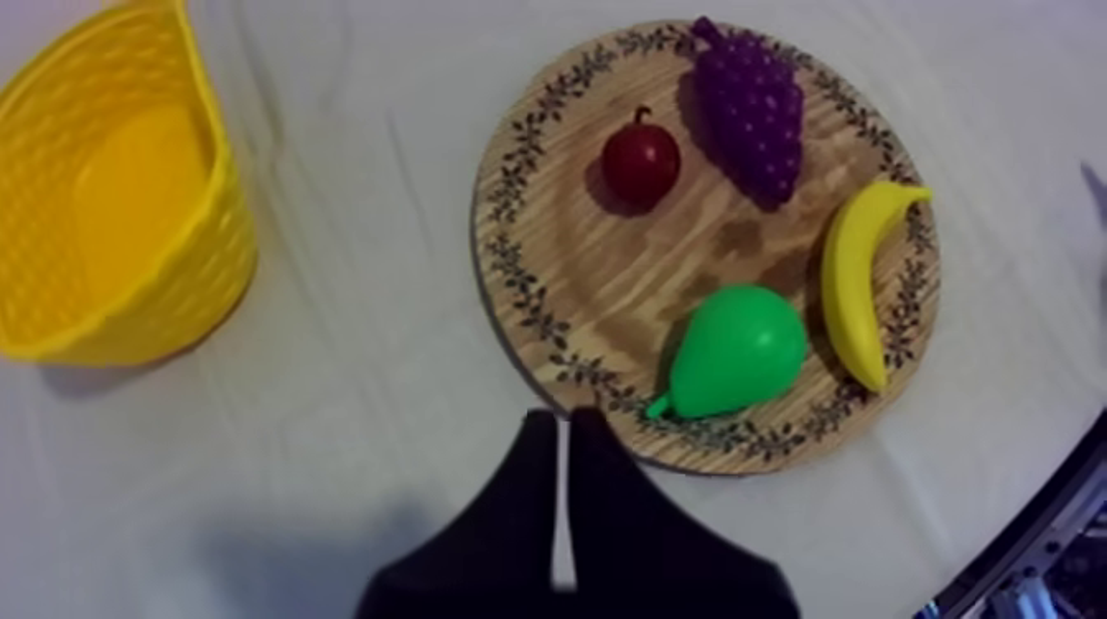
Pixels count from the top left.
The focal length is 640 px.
If the gripper ignored the item closer to the image's top edge, which of the small red fruit at (639,148) or the pear at (743,346) would it pick? Answer: the pear
If the gripper is at the image centre, which way, left or right, must it move in the image to reach the pear at (743,346)? Answer: right
